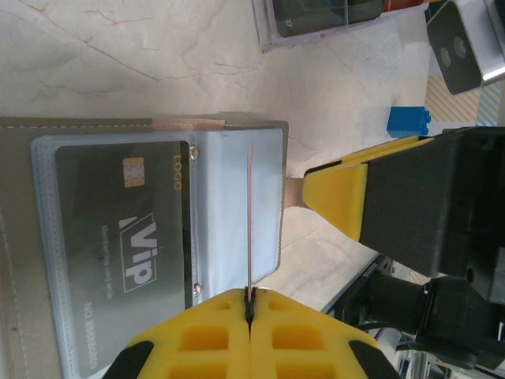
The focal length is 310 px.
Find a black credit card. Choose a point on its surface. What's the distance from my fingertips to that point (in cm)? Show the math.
Where the fingertips would meet: at (250, 307), depth ~ 9.3 cm
Black credit card: at (123, 193), depth ~ 11.8 cm
Ahead = object depth - fingertip depth = 11.8 - 9.3 = 2.5 cm
Right of the fingertips ~ -4.8 cm
Down from the fingertips ~ -3.4 cm
Distance = sqrt(ahead**2 + right**2 + down**2) = sqrt(2.5**2 + (-4.8)**2 + (-3.4)**2) = 6.4 cm
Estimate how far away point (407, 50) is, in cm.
41.6
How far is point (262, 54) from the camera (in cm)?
18.3
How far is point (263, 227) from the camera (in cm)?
19.6
